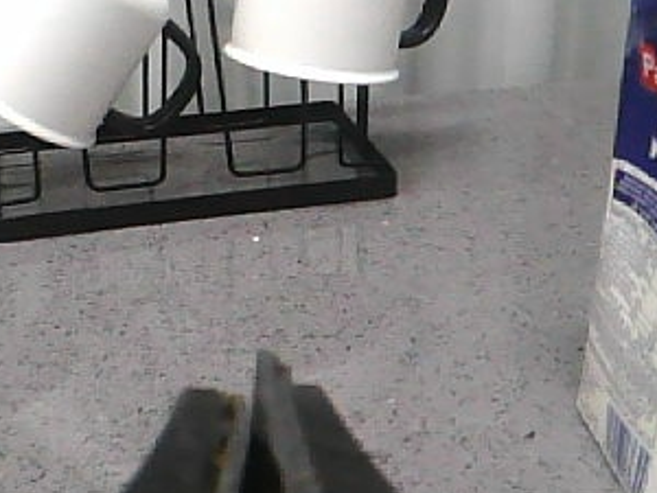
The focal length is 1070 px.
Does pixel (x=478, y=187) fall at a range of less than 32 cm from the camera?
No
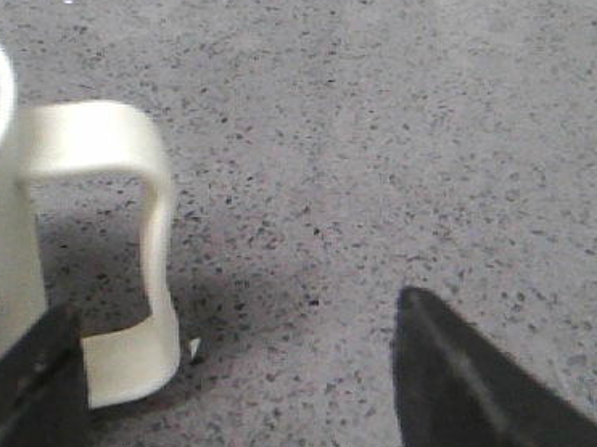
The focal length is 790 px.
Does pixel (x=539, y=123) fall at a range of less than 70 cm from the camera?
Yes
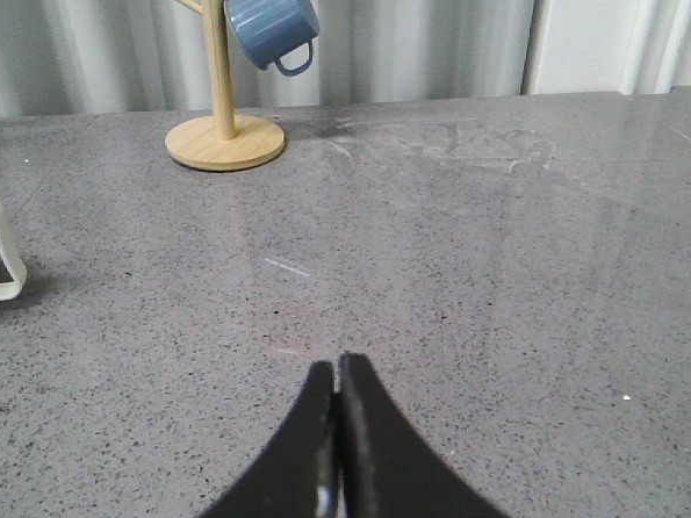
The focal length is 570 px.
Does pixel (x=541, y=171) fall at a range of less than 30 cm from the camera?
No
